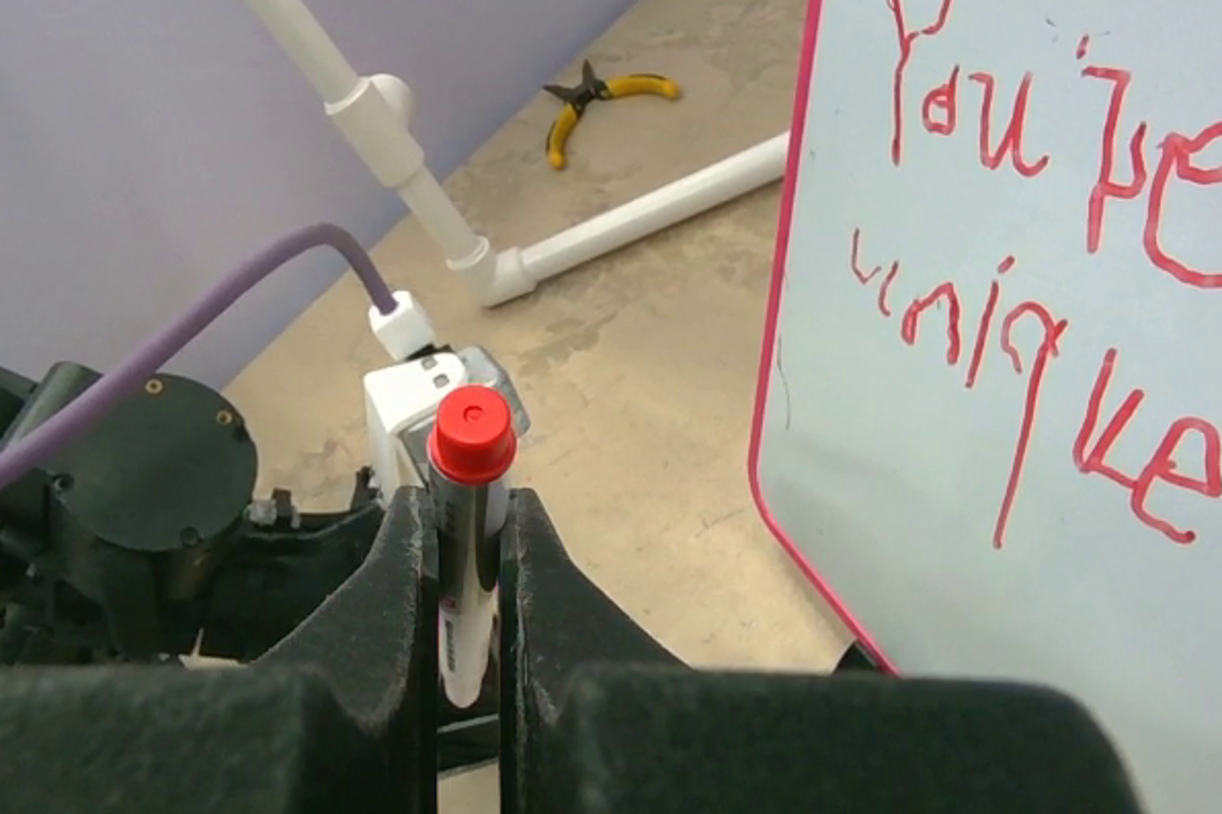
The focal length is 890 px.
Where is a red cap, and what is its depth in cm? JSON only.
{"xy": [474, 441], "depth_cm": 10.8}
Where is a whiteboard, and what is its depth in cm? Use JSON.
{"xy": [1042, 450], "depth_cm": 24.1}
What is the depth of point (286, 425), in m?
0.696
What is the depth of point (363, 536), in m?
0.335
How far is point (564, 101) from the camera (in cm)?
80.4
